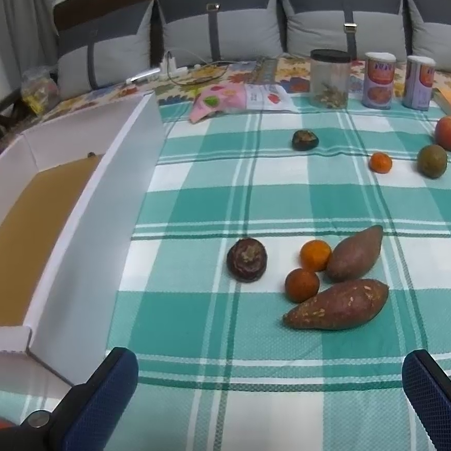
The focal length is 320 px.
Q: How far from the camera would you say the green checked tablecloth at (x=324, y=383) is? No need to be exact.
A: 24 centimeters
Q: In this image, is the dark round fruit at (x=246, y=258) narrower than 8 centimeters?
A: yes
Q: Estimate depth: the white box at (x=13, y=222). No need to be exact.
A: 42 centimeters
